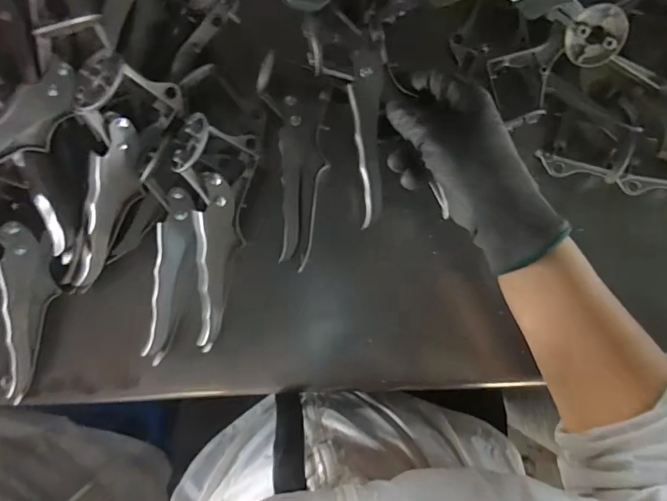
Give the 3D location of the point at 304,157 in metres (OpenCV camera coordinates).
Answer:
(-0.022, -0.075, 0.346)

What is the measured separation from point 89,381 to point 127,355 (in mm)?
37

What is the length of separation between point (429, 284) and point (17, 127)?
1.161ft

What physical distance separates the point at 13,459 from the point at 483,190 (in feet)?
3.25

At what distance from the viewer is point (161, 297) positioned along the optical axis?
34.2cm

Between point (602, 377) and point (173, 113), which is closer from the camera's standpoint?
point (602, 377)

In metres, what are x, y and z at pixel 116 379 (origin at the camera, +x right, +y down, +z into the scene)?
(-0.174, 0.104, 0.357)

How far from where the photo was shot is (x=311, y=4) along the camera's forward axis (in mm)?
204

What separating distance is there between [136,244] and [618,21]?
410 mm

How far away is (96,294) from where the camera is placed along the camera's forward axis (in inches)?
14.28

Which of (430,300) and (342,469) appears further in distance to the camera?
(430,300)

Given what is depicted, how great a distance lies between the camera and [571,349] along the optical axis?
270mm

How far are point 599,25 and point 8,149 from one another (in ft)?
1.44

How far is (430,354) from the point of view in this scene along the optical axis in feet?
1.39

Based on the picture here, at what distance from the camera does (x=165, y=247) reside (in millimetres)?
336

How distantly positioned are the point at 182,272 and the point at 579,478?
1.082 ft

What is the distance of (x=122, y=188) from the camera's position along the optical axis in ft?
1.07

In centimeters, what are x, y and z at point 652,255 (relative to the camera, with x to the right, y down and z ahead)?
(30.9, 0.5, 38.6)

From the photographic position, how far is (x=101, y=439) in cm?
94.1

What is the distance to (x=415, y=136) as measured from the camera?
0.29 m

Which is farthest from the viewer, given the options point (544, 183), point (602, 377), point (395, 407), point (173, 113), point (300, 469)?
point (395, 407)

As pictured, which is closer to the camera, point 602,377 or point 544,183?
point 602,377

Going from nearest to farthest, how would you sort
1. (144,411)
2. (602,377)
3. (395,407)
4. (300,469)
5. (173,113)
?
1. (602,377)
2. (300,469)
3. (173,113)
4. (395,407)
5. (144,411)
